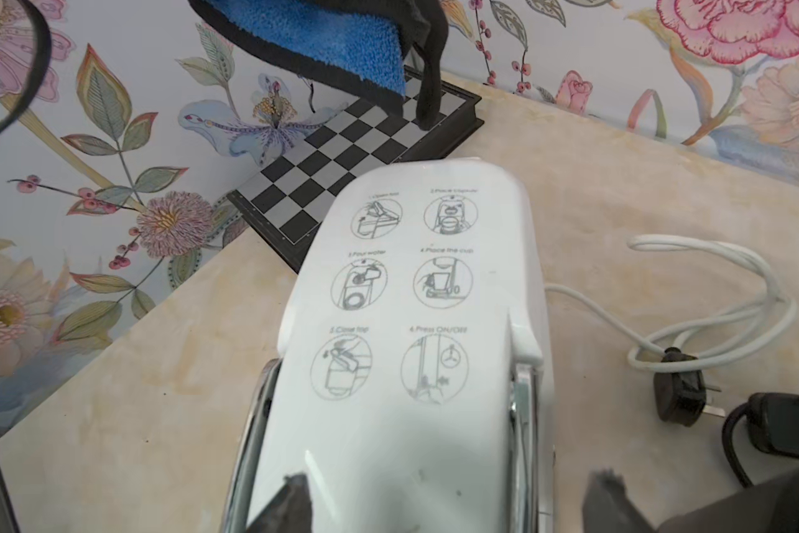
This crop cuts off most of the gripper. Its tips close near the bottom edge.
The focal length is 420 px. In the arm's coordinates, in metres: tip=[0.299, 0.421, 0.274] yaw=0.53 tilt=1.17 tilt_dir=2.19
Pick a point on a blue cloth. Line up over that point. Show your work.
Blue cloth: pixel (350, 43)
Spot straight below the gripper: (464, 523)
Gap right in the image ≈ -0.032 m
Gap up in the image ≈ 0.138 m
Image right, in the arm's axes = (cos(yaw), sin(yaw)) = (cos(0.53), sin(0.53)) = (0.863, 0.506)
Image up, in the arm's axes = (-sin(yaw), cos(yaw)) = (-0.506, 0.863)
Move = gap right × image right + gap up × image up = -0.032 × (0.863, 0.506) + 0.138 × (-0.506, 0.863) = (-0.097, 0.103) m
Goal = tip + move = (0.299, 0.421) + (-0.097, 0.103) = (0.202, 0.524) m
Length of the move = √((-0.097)² + 0.103²) = 0.141 m
Lined up already (within 0.02 m)? 0.141 ≥ 0.02, so no
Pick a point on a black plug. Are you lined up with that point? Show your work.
Black plug: pixel (681, 398)
Spot straight below the gripper: (464, 523)
Gap right in the image ≈ 0.134 m
Gap up in the image ≈ 0.107 m
Image right, in the arm's axes = (cos(yaw), sin(yaw)) = (cos(0.53), sin(0.53)) = (0.863, 0.506)
Image up, in the arm's axes = (-sin(yaw), cos(yaw)) = (-0.506, 0.863)
Move = gap right × image right + gap up × image up = 0.134 × (0.863, 0.506) + 0.107 × (-0.506, 0.863) = (0.062, 0.160) m
Goal = tip + move = (0.299, 0.421) + (0.062, 0.160) = (0.361, 0.581) m
Length of the move = √(0.062² + 0.160²) = 0.172 m
Lined up (within 0.02 m)? 0.172 ≥ 0.02, so no
